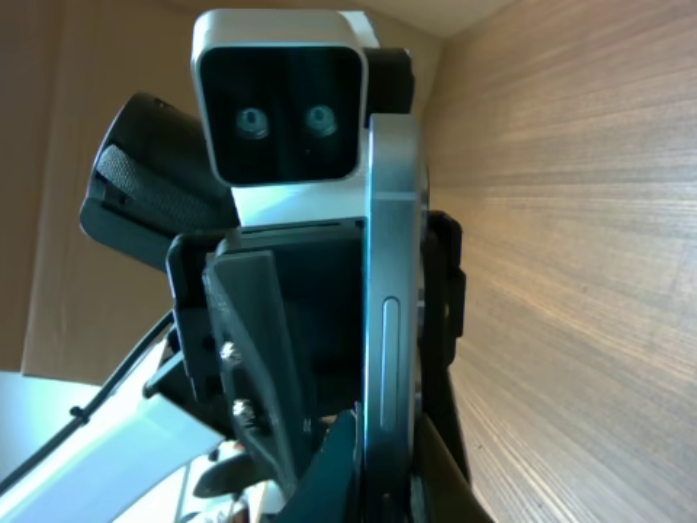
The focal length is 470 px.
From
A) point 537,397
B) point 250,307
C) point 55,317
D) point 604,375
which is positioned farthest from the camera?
point 55,317

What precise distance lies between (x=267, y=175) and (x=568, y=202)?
38.4 centimetres

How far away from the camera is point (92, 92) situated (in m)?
0.744

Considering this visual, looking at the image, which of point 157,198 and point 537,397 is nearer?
point 157,198

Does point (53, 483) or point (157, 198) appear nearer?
point (157, 198)

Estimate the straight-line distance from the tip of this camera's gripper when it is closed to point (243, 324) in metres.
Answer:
0.050

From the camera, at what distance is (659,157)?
1.149 ft

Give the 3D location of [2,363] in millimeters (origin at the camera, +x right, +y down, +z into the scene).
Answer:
(-544, 162, 787)

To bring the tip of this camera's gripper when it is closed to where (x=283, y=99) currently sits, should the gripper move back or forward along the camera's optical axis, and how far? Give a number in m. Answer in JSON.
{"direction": "forward", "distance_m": 0.032}

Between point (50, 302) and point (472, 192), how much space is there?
67.6 centimetres

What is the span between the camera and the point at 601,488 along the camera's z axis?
34.5cm

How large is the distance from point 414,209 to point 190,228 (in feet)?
0.517

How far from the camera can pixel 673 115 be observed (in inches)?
13.61

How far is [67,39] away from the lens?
2.387 feet

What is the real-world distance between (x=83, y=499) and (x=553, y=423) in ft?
1.163

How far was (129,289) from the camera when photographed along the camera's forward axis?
2.624 feet

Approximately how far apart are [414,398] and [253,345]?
0.062 meters

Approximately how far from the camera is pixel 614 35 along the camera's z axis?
0.422 m

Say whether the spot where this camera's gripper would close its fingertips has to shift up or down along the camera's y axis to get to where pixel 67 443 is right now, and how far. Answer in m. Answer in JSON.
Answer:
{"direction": "down", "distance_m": 0.058}

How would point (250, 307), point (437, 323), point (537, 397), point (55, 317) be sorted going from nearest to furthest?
point (250, 307), point (437, 323), point (537, 397), point (55, 317)

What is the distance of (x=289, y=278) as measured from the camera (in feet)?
0.465

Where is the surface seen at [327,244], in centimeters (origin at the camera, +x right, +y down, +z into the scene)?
(-0.6, -0.5, 14.0)

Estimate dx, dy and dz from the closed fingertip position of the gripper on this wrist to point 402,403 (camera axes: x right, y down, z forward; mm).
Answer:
(1, -11, -18)

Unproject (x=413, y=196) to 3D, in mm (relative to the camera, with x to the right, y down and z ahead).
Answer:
(10, -10, 74)

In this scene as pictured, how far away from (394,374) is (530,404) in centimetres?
41.7

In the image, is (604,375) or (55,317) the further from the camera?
(55,317)

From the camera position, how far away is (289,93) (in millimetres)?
125
